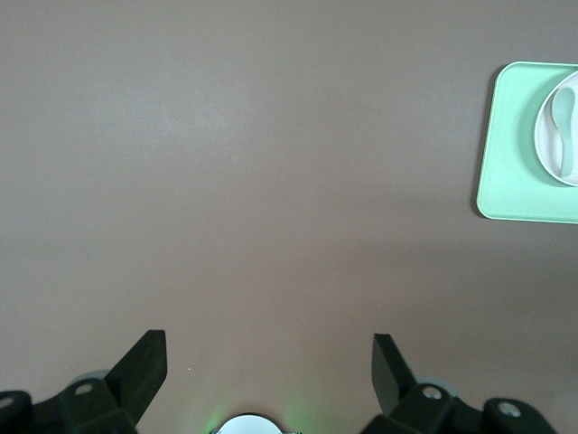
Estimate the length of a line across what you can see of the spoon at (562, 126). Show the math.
Real size ≈ 14.5 cm
Edge pixels: (561, 176), (563, 88)
Size in pixels = √((563 − 561)² + (176 − 88)²) = 88 px
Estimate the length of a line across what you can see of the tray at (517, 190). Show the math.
Real size ≈ 26.5 cm
Edge pixels: (526, 220), (534, 62)
Size in pixels = √((534 − 526)² + (220 − 62)²) = 158 px
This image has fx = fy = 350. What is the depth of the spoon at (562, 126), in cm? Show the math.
Distance = focal length × real size / size in pixels = 350 × 14.5 / 88 = 57.7 cm
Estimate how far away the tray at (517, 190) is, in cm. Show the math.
Distance = focal length × real size / size in pixels = 350 × 26.5 / 158 = 58.7 cm
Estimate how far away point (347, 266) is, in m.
0.658
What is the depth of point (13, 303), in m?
0.694
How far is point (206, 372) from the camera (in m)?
0.714
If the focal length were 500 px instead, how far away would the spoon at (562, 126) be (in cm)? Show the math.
Distance = focal length × real size / size in pixels = 500 × 14.5 / 88 = 82.4 cm
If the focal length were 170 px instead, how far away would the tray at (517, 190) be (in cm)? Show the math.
Distance = focal length × real size / size in pixels = 170 × 26.5 / 158 = 28.5 cm
